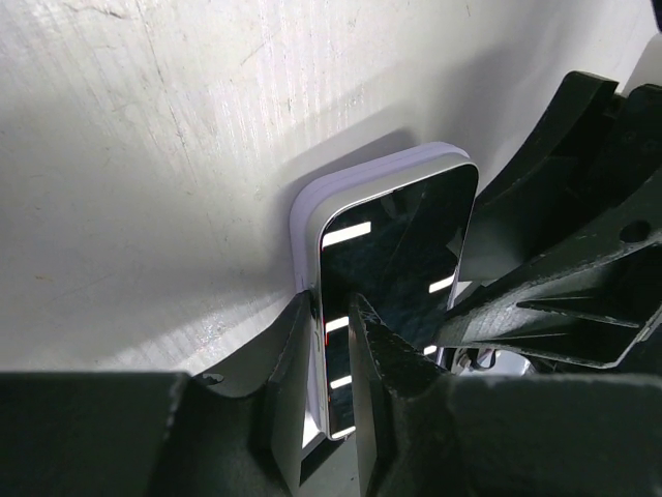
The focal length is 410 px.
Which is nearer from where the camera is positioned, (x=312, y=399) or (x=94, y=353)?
(x=94, y=353)

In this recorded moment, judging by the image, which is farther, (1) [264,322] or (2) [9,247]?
(1) [264,322]

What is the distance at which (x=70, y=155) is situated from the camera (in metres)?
0.080

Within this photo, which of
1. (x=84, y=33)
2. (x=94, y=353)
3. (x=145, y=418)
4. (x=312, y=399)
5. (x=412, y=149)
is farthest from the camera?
(x=312, y=399)

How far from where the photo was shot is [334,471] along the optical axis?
0.281m

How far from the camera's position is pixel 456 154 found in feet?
0.472

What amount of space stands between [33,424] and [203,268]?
3.45 inches

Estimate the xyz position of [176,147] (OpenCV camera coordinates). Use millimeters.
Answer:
(-37, -25, 94)

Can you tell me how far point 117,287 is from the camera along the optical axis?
0.329ft

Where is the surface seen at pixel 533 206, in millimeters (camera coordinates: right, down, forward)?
(91, -22, 185)

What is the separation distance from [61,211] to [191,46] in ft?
0.145

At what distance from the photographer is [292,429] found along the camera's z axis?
0.264ft

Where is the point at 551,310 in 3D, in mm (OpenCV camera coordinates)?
(88, 22, 162)

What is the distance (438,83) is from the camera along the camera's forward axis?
0.517ft

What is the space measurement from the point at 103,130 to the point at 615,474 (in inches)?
3.73

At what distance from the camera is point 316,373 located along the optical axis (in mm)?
171

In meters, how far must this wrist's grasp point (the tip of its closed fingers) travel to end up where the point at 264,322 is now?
0.025

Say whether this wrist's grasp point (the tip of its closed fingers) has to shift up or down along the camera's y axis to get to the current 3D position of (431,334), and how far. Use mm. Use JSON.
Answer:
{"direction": "down", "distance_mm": 23}

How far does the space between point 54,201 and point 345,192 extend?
3.00 inches

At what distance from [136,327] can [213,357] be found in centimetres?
3.5

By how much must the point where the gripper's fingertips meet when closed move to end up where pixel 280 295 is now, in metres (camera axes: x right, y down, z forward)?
(-0.018, -0.002, 0.000)

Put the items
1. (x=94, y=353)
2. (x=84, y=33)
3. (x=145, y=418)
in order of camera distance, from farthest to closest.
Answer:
1. (x=94, y=353)
2. (x=84, y=33)
3. (x=145, y=418)

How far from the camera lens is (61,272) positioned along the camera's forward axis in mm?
89

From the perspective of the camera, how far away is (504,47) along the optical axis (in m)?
0.181

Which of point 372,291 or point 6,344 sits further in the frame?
point 372,291

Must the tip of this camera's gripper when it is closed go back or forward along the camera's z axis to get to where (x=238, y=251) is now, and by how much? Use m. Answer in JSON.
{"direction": "back", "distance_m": 0.026}

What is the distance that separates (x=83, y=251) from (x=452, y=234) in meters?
0.127
